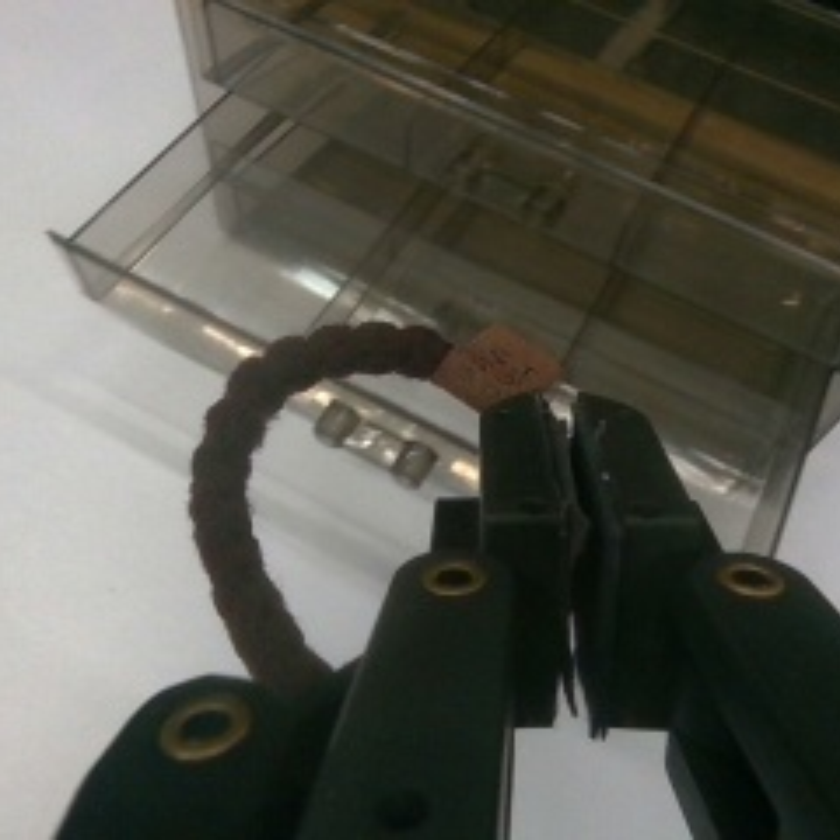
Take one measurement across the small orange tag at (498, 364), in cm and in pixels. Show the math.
Physical size ≈ 1.9 cm
Edges: (437, 384), (544, 350)
Size in pixels = √((544 - 437)² + (384 - 350)²) = 112 px
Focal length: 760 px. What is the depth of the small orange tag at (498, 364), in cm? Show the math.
Depth = focal length × physical size / size in pixels = 760 × 1.9 / 112 = 12.9 cm
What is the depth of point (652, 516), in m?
0.078
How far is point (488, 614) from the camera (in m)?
0.068
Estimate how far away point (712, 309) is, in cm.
22.3
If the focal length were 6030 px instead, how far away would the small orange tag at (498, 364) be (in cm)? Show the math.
Depth = focal length × physical size / size in pixels = 6030 × 1.9 / 112 = 102.3 cm
